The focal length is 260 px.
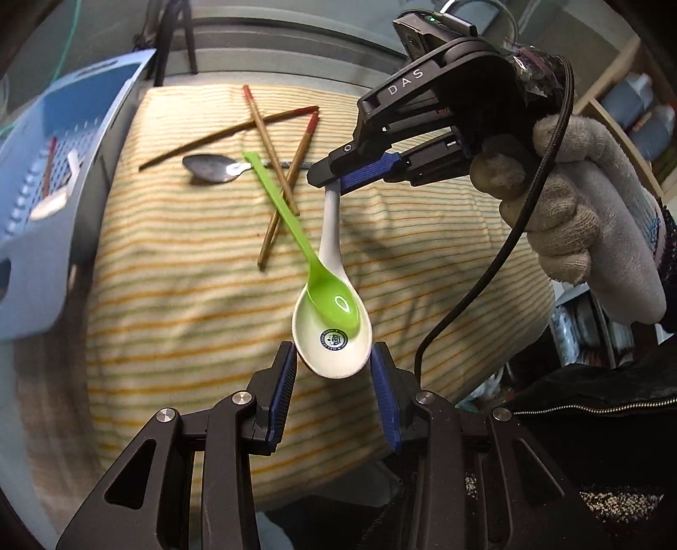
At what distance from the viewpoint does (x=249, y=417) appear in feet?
0.24

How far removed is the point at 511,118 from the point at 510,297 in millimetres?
209

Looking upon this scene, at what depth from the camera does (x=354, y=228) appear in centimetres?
20.3

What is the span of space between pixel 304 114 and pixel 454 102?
0.21 metres

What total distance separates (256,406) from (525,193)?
0.16 meters

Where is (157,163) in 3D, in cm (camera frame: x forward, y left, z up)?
(16.5, 14.7, 9.9)

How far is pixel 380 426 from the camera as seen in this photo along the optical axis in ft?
0.47

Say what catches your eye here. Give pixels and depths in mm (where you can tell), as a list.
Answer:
- blue basket [46, 220]
- white ceramic spoon [332, 338]: 128 mm
- striped cloth [177, 270]: 137 mm
- green plastic spoon [315, 275]: 140 mm
- red-tipped chopstick [48, 167]

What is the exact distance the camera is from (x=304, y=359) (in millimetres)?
117

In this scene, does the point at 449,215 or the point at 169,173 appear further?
the point at 449,215

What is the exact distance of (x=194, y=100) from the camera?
0.21 metres

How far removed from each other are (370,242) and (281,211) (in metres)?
0.07

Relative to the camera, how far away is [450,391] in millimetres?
170

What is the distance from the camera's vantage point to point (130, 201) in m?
0.14

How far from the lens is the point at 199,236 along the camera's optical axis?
0.505 ft

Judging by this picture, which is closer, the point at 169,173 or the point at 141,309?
the point at 141,309

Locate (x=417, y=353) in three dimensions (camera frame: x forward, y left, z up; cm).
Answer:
(16.7, -5.7, -4.9)

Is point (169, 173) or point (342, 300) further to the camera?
point (169, 173)
